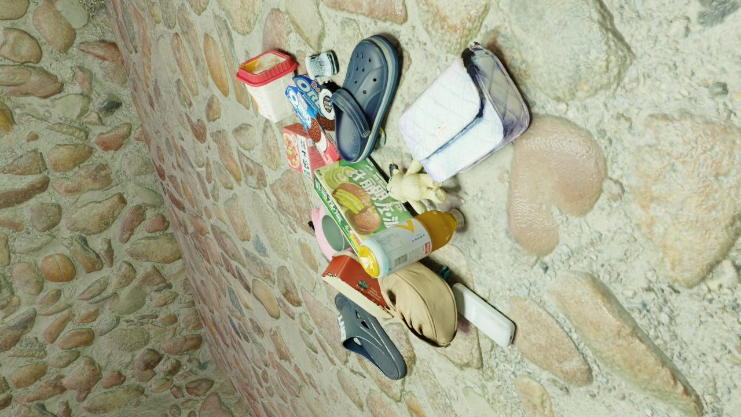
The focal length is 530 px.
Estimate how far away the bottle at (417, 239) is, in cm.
85.6
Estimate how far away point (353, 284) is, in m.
1.081
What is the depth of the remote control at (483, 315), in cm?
92.7
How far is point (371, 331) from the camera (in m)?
1.262
